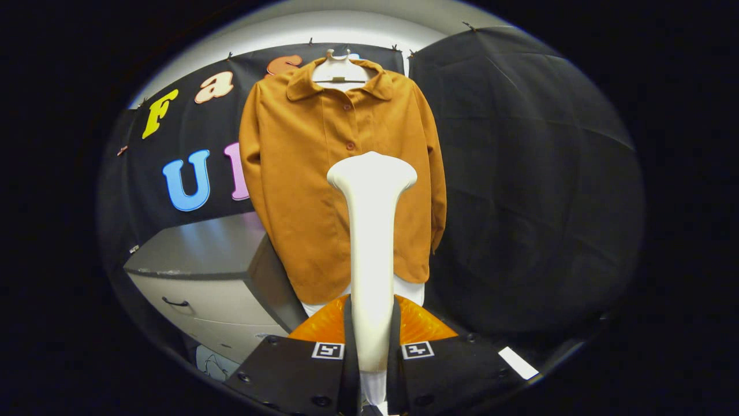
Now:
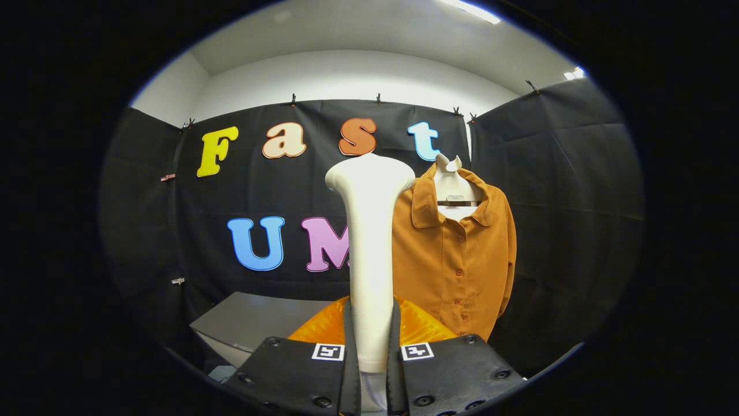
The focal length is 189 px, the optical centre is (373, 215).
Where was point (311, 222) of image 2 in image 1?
[233, 147]
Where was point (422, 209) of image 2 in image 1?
[297, 83]
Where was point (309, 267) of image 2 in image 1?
[234, 195]
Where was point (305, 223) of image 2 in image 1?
[227, 149]
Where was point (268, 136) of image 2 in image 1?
[201, 87]
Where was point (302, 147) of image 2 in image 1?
[230, 87]
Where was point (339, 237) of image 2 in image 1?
hidden
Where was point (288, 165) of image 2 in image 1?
[217, 105]
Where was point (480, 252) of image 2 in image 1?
[378, 126]
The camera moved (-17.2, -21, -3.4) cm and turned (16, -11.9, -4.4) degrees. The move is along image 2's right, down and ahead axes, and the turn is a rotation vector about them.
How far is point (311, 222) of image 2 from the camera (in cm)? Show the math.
Same point in image 1: (233, 147)
Lens distortion: too large to triangulate
Depth by eye ~ 85.7 cm
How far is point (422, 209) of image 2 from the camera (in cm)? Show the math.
Same point in image 1: (297, 83)
Lens distortion: too large to triangulate
Depth by eye ~ 40.0 cm
